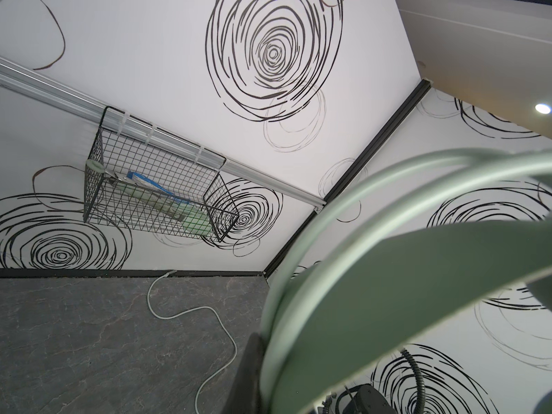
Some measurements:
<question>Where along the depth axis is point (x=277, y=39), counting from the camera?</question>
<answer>Approx. 49.9 cm</answer>
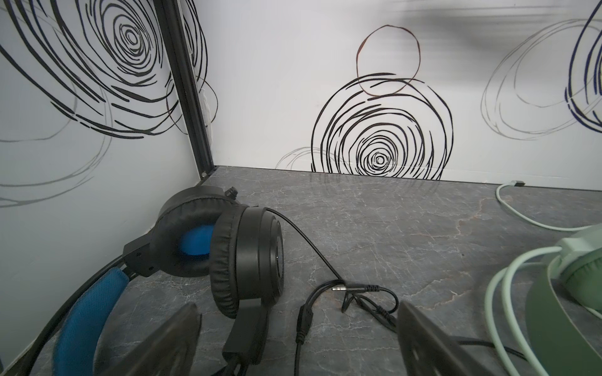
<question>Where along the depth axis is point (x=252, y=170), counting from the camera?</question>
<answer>Approx. 49.1 cm</answer>
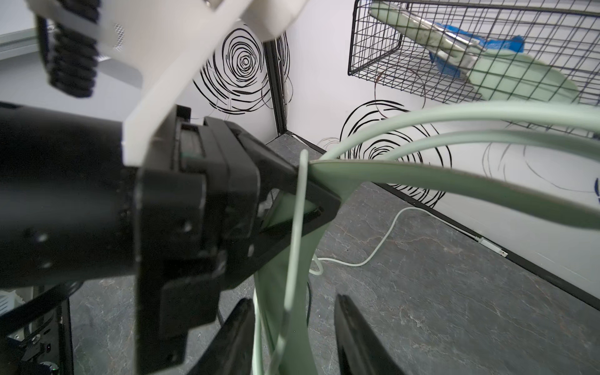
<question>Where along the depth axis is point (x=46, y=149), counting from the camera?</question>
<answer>Approx. 6.1 cm</answer>
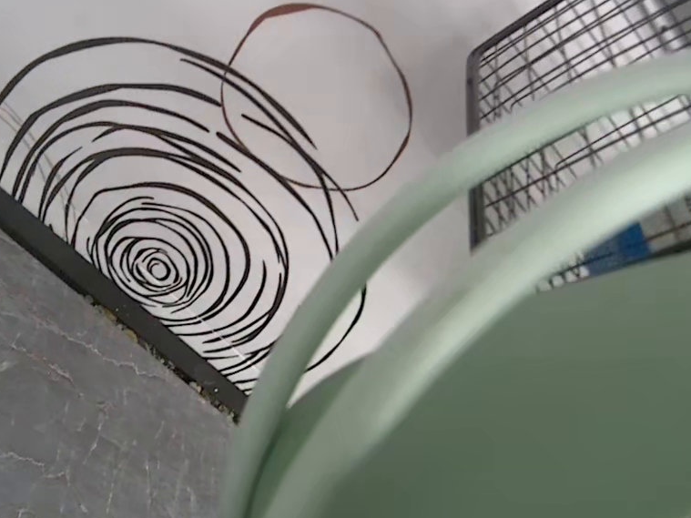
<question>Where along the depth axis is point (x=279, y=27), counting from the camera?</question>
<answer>Approx. 34.0 cm</answer>
